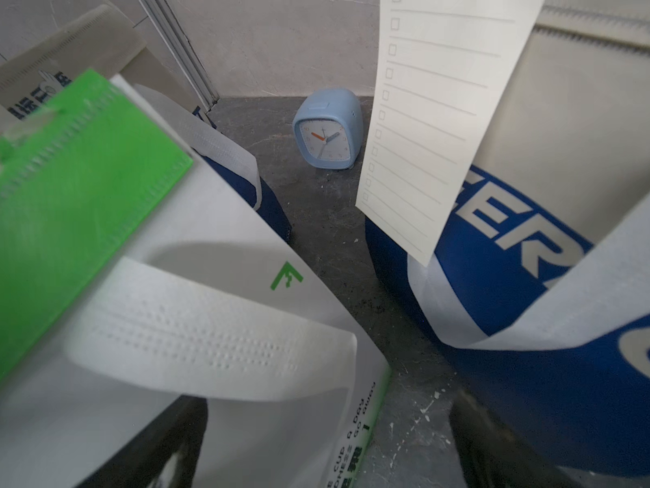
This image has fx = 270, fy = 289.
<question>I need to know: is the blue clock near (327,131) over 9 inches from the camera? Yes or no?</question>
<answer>yes</answer>
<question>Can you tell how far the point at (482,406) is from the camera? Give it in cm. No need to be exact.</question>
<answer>The depth is 8 centimeters.</answer>
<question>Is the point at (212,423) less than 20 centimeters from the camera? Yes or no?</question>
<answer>yes</answer>
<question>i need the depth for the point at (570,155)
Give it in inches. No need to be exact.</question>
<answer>Somewhere near 4 inches.</answer>
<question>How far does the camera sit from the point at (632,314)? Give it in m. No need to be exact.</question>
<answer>Depth: 0.08 meters.</answer>
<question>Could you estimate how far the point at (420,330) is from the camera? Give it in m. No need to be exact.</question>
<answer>I'd estimate 0.27 meters.</answer>
